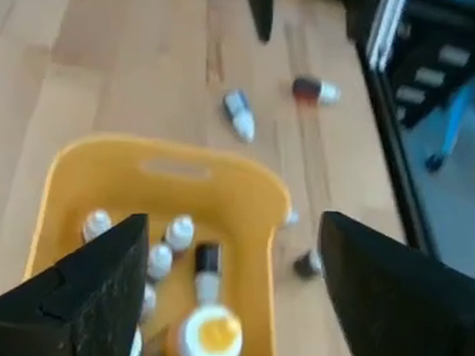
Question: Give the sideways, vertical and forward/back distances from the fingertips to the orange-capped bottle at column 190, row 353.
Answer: Approximately 0.013 m to the left, 0.089 m down and 0.052 m forward.

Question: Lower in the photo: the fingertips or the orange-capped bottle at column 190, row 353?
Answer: The orange-capped bottle at column 190, row 353 is lower in the photo.

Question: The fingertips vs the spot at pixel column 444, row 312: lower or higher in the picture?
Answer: In the picture, the fingertips appear higher than the spot at pixel column 444, row 312.

